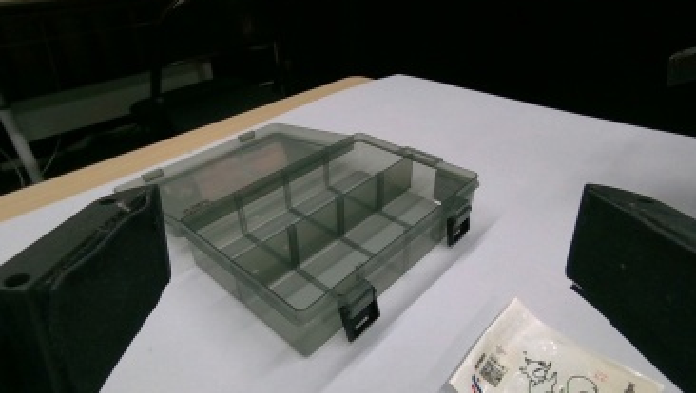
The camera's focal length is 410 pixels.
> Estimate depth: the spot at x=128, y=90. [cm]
152.3 cm
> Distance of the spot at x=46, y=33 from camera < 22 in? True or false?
False
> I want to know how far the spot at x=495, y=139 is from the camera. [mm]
484 mm
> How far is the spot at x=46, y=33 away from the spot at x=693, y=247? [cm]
173.3 cm
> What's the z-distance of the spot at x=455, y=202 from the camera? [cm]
31.4 cm
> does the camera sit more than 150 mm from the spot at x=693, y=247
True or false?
False
